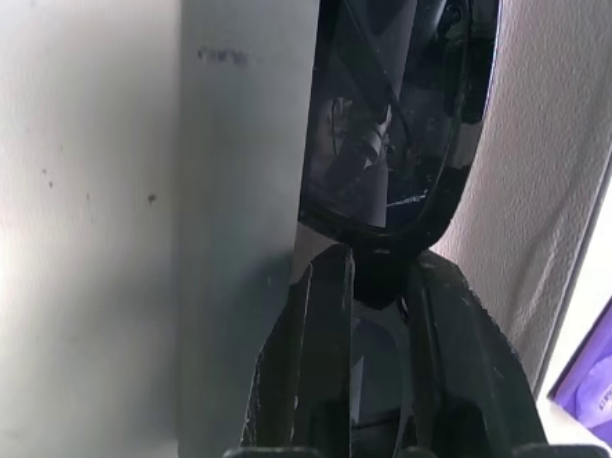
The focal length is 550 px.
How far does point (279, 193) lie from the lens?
4.54 inches

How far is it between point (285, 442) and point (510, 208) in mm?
100

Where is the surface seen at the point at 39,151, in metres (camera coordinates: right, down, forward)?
(-0.054, -0.016, 0.113)

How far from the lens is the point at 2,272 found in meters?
0.120

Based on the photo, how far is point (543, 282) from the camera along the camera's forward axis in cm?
14.1

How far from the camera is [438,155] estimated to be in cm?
11.3

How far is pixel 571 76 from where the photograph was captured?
127 mm

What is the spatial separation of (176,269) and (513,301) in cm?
9.2

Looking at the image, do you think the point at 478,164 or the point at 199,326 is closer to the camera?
the point at 199,326

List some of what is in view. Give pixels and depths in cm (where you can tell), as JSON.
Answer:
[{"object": "black sunglasses", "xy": [473, 35], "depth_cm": 10.3}, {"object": "open grey glasses case", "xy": [247, 97]}]

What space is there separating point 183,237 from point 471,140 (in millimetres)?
72

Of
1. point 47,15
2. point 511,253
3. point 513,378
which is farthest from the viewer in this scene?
point 511,253

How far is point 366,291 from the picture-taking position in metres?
0.127

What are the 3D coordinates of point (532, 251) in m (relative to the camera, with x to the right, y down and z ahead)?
(0.061, 0.006, 0.144)

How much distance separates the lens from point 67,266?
0.125 meters

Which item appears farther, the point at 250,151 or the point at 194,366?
the point at 194,366

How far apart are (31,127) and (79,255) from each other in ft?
0.101

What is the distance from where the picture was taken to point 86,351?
0.136m
